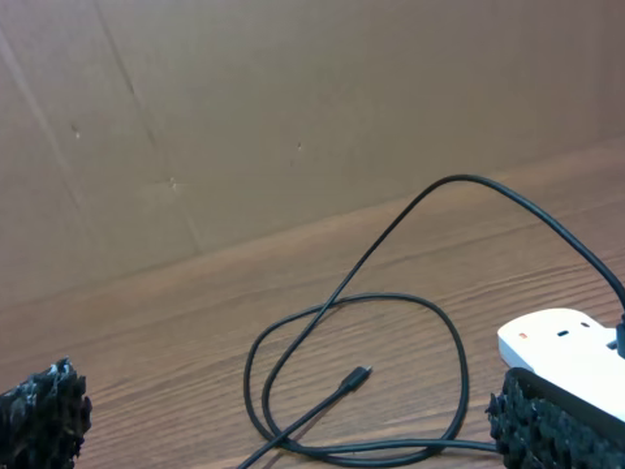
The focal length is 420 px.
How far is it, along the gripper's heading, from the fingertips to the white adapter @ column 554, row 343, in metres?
0.157 metres
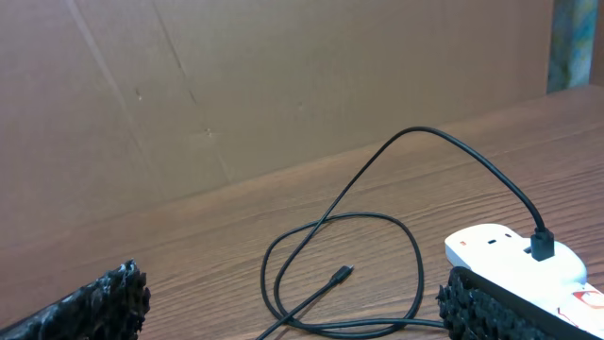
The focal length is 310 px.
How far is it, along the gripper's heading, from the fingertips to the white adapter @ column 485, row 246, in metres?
0.159 metres
